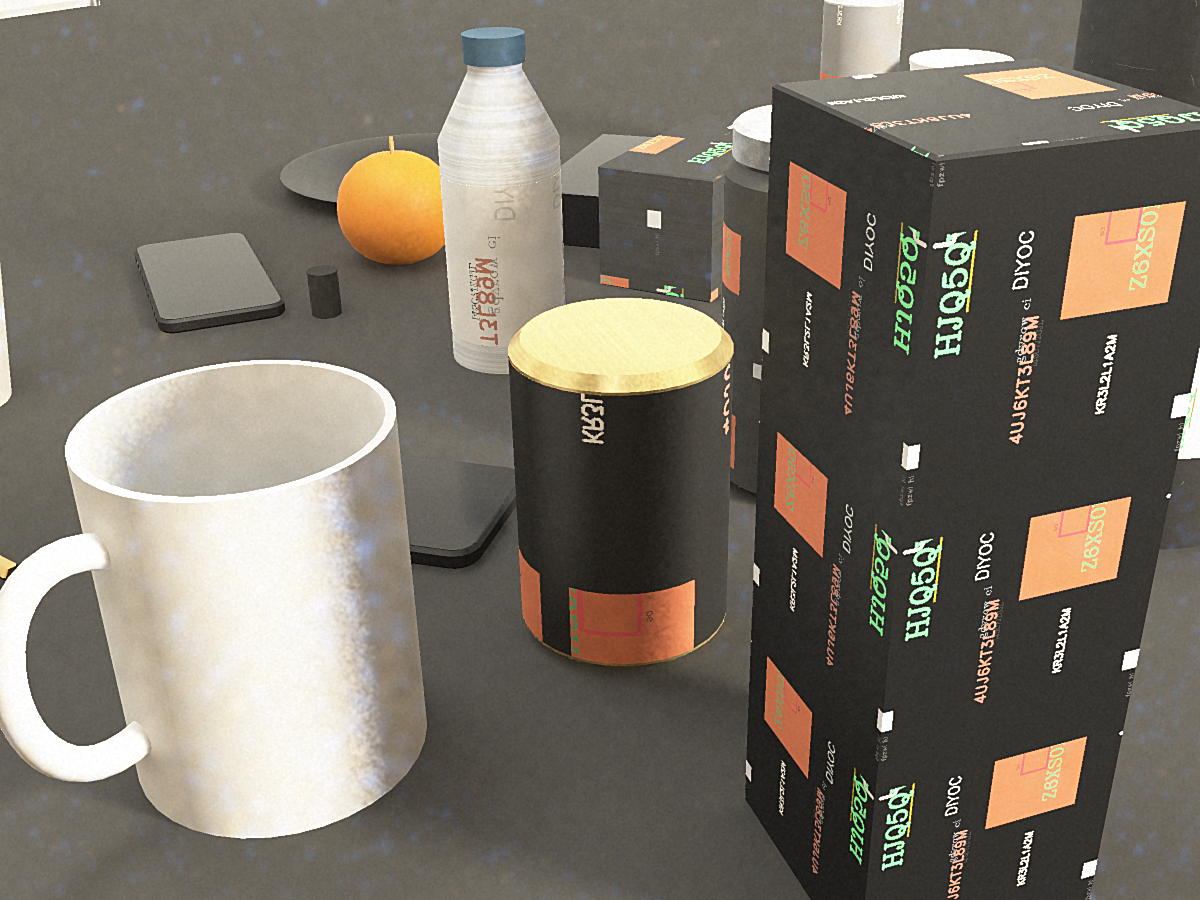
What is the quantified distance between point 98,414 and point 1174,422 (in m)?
0.287

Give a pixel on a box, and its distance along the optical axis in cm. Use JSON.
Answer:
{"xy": [667, 211], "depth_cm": 75.4}

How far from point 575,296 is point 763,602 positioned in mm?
443

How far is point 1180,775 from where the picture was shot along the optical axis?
40.7 centimetres

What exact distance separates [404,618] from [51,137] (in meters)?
0.907

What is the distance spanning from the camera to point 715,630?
1.539 feet

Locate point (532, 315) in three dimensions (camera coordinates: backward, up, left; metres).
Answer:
(-0.672, 0.067, 0.034)

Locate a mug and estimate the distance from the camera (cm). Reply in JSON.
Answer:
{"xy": [238, 597], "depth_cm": 35.3}

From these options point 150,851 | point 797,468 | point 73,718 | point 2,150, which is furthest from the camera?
point 2,150

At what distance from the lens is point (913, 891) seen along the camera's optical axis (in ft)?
1.101

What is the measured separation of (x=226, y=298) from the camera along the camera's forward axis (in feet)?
2.509

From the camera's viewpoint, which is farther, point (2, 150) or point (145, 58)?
point (145, 58)

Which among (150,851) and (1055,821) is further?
(150,851)

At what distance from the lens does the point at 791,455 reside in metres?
0.328

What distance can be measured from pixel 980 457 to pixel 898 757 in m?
0.077

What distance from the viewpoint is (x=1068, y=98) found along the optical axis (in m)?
0.285

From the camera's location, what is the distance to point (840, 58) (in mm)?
902

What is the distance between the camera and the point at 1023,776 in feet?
1.084

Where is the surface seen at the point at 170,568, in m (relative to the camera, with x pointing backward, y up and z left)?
(-0.349, -0.031, 0.112)
